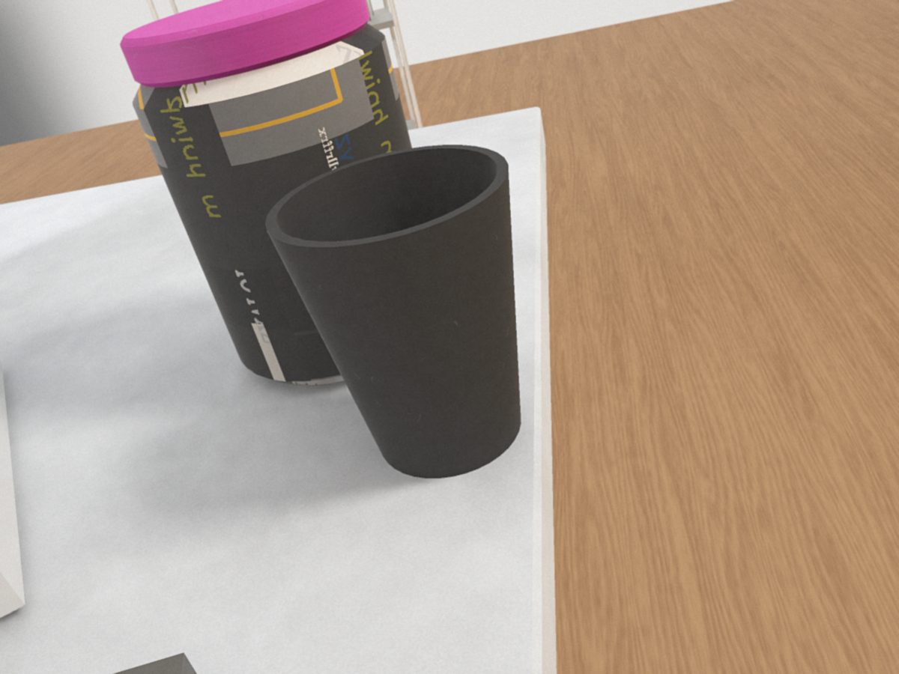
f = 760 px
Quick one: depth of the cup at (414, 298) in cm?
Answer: 18.7 cm
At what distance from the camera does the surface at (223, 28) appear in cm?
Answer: 21.8 cm
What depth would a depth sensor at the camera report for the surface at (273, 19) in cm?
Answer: 22.0 cm
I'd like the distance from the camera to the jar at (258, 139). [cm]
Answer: 23.1 cm
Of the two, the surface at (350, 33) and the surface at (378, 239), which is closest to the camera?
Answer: the surface at (378, 239)
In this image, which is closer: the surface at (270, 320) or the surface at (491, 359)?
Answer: the surface at (491, 359)
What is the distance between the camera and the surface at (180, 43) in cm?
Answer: 22.1 cm
